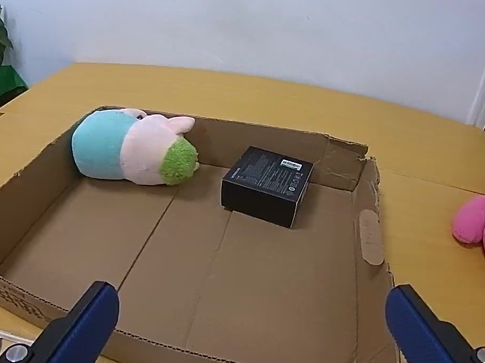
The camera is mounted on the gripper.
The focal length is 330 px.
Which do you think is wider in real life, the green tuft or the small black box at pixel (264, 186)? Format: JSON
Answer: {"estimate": "small black box"}
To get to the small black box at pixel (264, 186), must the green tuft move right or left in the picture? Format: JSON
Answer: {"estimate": "right"}
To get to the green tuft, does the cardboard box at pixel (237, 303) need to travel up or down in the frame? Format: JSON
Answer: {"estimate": "up"}
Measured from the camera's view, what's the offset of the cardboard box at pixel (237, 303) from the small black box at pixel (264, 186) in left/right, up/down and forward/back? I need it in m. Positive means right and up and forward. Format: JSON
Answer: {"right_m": -0.031, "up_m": -0.125, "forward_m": -0.083}
